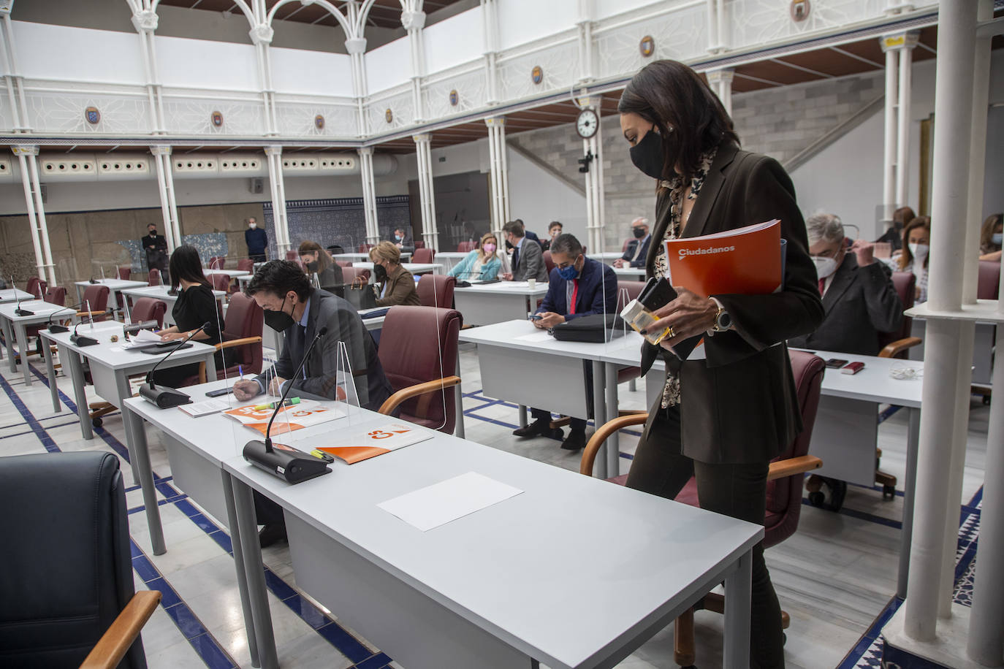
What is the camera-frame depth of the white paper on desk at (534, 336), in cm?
379.3
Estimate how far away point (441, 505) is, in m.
1.609
